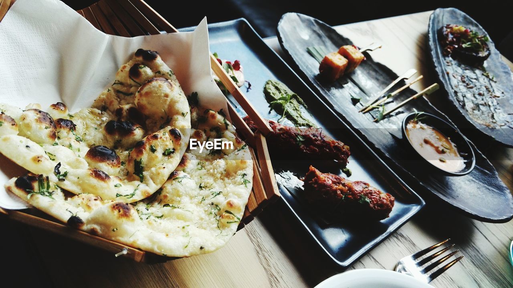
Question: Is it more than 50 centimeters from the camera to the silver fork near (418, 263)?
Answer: No

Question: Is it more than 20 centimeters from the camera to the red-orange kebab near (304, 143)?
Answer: Yes

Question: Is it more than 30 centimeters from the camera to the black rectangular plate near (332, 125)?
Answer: Yes

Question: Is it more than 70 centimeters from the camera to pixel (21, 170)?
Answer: No

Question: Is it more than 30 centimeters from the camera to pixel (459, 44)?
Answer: Yes

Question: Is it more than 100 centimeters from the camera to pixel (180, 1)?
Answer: No

